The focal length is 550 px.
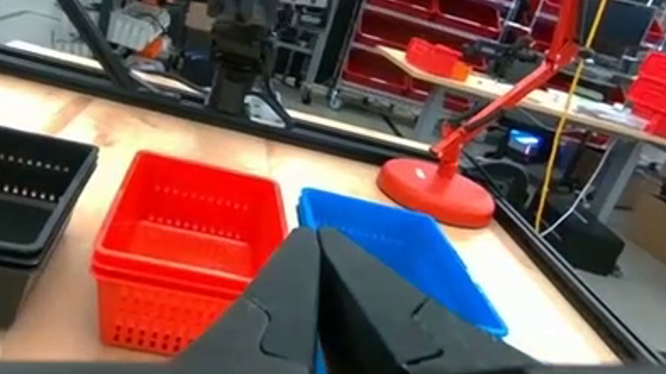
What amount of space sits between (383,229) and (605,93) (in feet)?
11.397

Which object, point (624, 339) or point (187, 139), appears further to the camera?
point (187, 139)

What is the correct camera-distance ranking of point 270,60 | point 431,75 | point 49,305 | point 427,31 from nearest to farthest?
point 49,305
point 270,60
point 431,75
point 427,31

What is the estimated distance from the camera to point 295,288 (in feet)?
0.255

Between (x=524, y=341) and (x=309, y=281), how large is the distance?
441mm

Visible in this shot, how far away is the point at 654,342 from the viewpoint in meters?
2.543

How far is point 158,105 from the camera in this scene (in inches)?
27.84

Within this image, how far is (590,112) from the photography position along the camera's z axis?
2.675 metres

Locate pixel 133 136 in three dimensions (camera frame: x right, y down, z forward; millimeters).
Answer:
(-231, -58, 608)

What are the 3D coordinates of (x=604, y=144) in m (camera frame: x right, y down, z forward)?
(1.700, -0.277, 3.714)

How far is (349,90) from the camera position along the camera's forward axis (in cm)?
392.0

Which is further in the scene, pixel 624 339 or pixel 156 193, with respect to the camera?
pixel 624 339

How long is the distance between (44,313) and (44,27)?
11.409 ft

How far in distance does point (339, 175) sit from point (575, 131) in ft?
11.300

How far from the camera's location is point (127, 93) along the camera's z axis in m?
0.697

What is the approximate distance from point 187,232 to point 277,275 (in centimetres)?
35.7

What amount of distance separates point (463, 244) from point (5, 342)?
464 mm

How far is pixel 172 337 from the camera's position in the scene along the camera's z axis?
1.016 feet

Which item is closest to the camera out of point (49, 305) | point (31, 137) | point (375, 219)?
point (49, 305)

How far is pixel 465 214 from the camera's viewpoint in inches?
26.09

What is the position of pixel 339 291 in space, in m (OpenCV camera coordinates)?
(0.001, 0.015, 0.083)

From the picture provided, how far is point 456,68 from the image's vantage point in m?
2.516

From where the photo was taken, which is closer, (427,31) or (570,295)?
(570,295)
